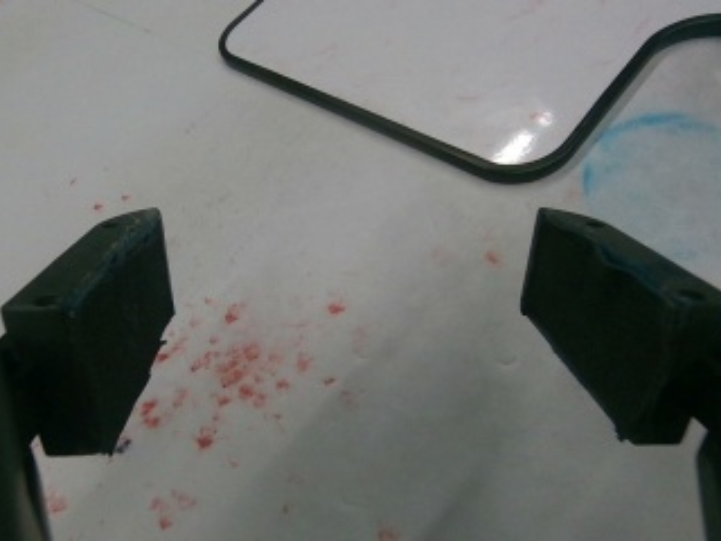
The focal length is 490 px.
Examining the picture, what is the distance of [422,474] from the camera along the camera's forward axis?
0.114 m

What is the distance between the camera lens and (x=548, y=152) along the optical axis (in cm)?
14.7

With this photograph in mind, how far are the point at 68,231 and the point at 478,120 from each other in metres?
0.154

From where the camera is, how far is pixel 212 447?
127 millimetres

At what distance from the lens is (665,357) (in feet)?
0.245

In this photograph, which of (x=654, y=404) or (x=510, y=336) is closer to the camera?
(x=654, y=404)

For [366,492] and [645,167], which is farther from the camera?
[645,167]

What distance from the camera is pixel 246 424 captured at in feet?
0.420

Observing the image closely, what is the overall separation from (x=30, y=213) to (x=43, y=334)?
6.15 inches

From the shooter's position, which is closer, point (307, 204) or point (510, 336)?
point (510, 336)

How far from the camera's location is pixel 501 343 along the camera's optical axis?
0.126 meters

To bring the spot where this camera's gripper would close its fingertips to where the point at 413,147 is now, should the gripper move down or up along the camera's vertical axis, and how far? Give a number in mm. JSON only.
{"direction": "up", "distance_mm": 36}

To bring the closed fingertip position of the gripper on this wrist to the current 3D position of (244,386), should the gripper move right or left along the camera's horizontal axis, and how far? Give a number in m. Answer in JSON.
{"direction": "left", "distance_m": 0.028}

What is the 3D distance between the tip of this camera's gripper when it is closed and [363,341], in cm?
3.5

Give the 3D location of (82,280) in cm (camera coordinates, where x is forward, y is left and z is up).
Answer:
(7.2, 4.3, -0.2)

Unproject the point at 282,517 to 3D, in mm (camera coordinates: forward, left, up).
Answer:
(115, 19, -59)

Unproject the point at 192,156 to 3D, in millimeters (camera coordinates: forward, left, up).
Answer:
(184, 65, 44)

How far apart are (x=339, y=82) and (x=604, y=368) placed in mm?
139

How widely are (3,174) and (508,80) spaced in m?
0.213

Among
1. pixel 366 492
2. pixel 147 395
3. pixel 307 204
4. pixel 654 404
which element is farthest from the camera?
pixel 307 204

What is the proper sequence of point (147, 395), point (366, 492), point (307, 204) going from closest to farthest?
1. point (366, 492)
2. point (147, 395)
3. point (307, 204)

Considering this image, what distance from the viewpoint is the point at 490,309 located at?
131 millimetres

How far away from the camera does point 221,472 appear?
123mm

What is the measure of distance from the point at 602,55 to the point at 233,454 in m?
0.163

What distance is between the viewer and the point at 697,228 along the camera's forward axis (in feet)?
0.428

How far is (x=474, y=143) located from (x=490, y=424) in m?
0.085

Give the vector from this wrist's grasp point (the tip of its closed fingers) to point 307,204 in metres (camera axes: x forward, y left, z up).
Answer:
(0.053, 0.014, 0.017)
